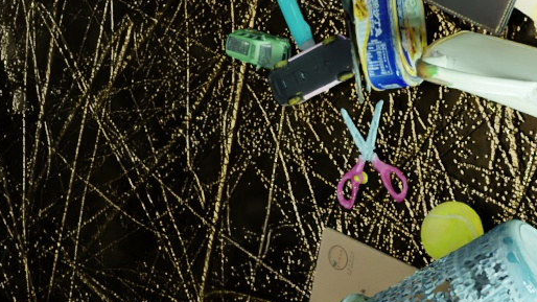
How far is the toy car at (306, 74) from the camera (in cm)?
112.2
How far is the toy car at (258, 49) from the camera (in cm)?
117.4
